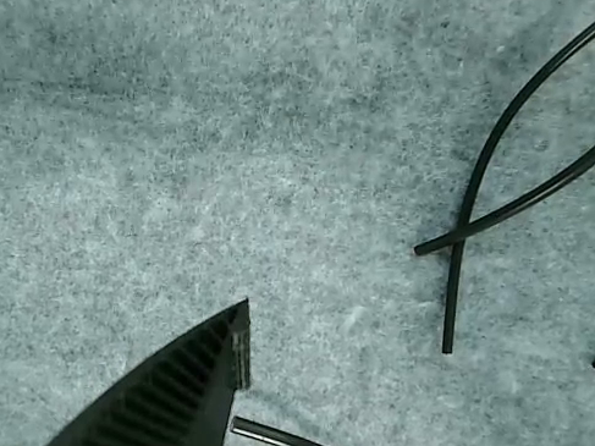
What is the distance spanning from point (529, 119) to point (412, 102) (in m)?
0.037

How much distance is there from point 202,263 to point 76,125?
0.202 feet

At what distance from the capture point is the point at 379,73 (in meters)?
0.176

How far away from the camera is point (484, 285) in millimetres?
187

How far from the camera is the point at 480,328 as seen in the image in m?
0.189

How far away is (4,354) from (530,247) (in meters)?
0.186

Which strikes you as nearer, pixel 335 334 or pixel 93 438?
pixel 93 438

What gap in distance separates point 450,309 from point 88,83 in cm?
13.9

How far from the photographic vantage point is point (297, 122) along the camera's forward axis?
0.179 metres

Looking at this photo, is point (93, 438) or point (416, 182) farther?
point (416, 182)

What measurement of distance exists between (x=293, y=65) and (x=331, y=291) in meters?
0.075

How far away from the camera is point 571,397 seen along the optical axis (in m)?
0.193

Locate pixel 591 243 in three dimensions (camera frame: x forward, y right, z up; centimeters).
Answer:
(18.4, 9.6, -0.7)

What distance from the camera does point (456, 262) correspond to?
7.14 inches

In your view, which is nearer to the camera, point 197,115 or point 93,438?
point 93,438

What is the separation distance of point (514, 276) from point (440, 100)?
0.207 feet

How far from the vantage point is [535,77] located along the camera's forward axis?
0.166 meters

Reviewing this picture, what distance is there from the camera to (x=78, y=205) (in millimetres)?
185

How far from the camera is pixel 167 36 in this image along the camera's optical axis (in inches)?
6.92

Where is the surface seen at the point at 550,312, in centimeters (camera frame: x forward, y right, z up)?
(18.8, 8.4, -3.0)

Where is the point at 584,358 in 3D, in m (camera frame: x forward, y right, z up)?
(0.190, 0.097, -0.046)
